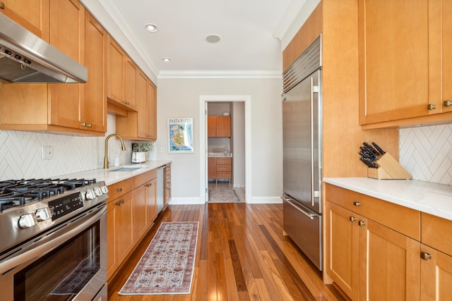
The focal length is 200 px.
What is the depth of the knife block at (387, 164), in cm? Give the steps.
Edge pixels: (368, 177), (412, 177)
Physical size ≈ 35.2 cm
Apparent size = 412 - 368 = 44 px
Distance = focal length · physical size / apparent size = 200 · 35.2 / 44 = 160.0 cm
